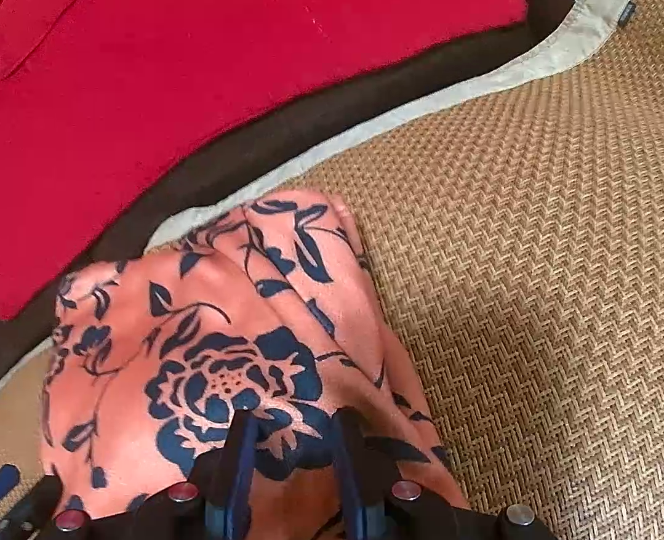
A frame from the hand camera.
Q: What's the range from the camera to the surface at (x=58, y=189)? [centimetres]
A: Depth: 43.0 cm.
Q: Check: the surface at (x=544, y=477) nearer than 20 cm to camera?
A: yes
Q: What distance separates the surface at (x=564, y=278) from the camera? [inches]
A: About 6.2 in.
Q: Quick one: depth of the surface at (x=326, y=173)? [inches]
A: 12.3 in from the camera.
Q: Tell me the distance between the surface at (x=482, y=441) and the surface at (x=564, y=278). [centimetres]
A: It's about 8.7 cm.
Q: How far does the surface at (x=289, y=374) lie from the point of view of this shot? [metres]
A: 0.138 m from the camera.
